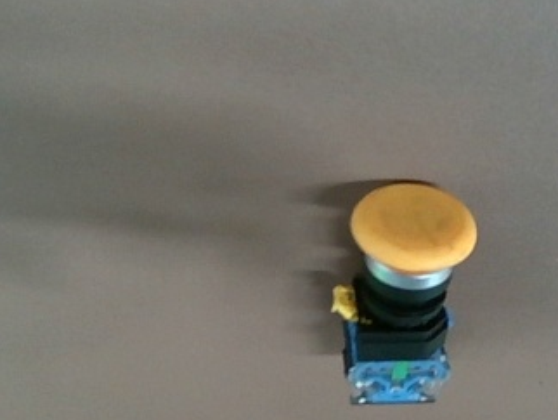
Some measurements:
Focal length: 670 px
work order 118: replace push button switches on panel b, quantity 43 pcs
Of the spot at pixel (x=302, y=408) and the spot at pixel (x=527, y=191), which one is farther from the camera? The spot at pixel (x=302, y=408)
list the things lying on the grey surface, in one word button
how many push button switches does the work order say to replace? the work order says to replace 43 pcs.
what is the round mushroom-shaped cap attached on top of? it's on top of a silver metal collar with a black and blue body below it.
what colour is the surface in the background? a brownish grey
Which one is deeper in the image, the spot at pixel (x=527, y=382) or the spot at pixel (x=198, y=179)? The spot at pixel (x=527, y=382)
